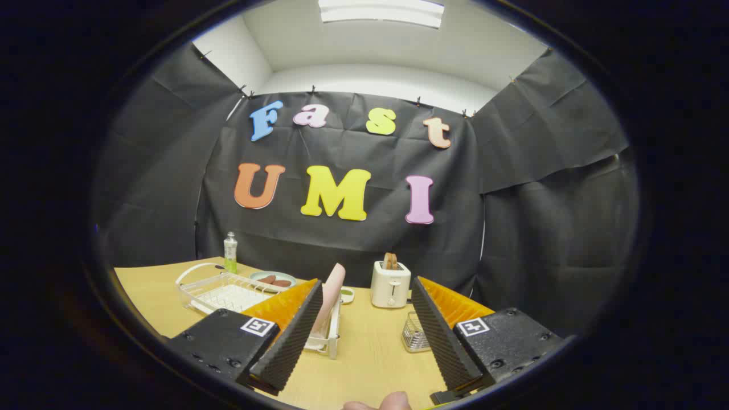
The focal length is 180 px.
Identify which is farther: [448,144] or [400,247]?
[448,144]

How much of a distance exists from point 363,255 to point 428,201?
1.568 feet

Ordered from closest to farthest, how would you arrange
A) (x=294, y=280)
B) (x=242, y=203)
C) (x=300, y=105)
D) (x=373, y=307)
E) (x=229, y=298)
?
(x=229, y=298) < (x=373, y=307) < (x=294, y=280) < (x=242, y=203) < (x=300, y=105)

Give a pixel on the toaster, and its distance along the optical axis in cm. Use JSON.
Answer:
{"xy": [390, 285], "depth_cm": 55.5}

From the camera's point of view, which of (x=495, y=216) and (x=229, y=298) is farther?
(x=495, y=216)

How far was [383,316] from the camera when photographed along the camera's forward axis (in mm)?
480

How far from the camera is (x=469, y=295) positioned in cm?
89.1

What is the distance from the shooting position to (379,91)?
1.12 metres

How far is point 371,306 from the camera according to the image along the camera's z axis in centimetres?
56.1

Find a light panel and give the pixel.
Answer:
[380,11]

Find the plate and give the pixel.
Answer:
(331, 296)

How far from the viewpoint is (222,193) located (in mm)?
835

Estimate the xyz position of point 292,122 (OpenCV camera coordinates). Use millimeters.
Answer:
(-490, -637, 963)

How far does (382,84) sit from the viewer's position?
1.15 metres

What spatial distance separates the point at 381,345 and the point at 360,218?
69.9 cm

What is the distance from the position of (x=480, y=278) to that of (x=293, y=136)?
147.9cm

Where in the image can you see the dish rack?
(225, 294)

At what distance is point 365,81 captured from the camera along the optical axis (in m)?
1.14

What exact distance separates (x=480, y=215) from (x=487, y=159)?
1.372 feet

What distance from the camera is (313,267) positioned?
0.85 meters

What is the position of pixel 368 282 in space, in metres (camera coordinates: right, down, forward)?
(-0.005, 0.427, 0.868)
